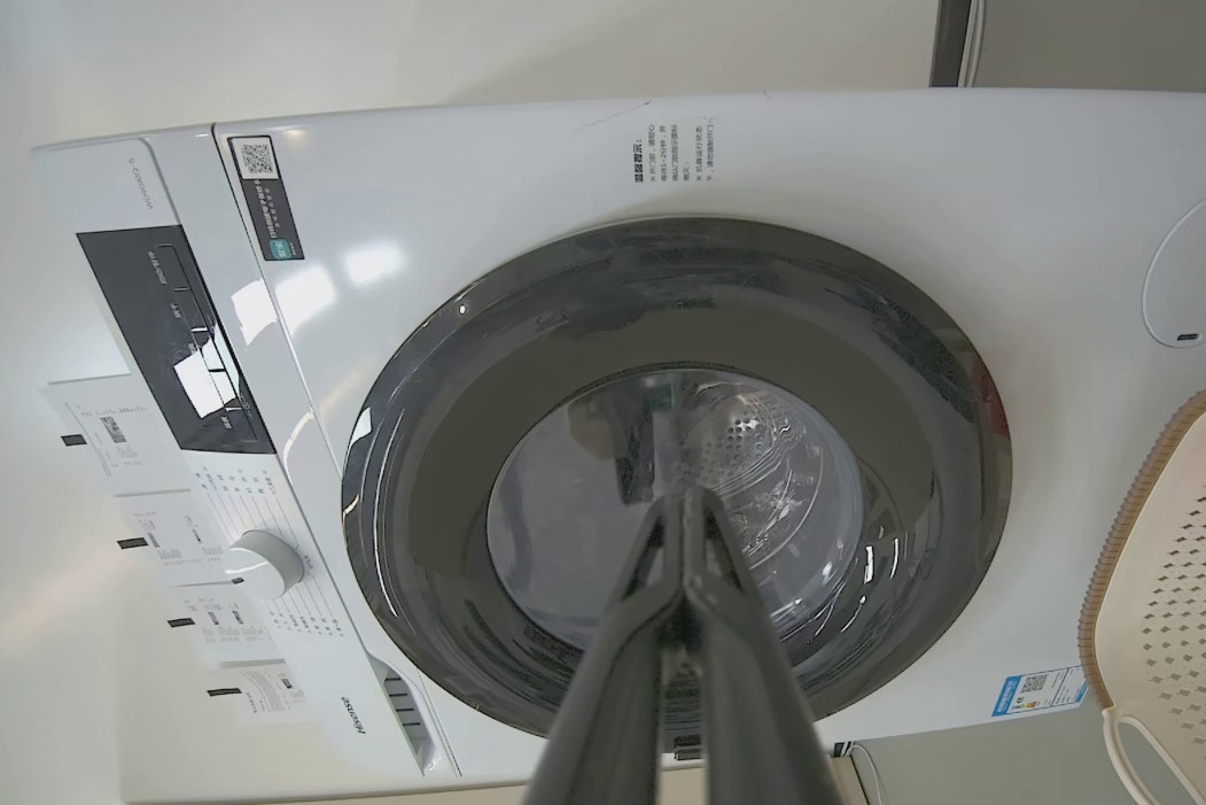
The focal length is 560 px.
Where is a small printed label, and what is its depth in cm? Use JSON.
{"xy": [671, 153], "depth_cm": 31.3}
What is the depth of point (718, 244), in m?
0.297
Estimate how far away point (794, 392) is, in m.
0.352
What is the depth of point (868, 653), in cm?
48.2
